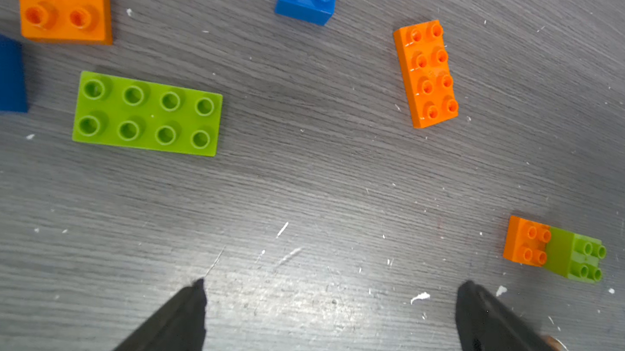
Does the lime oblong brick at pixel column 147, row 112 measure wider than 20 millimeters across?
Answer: yes
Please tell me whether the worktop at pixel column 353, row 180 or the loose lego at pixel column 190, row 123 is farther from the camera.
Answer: the worktop
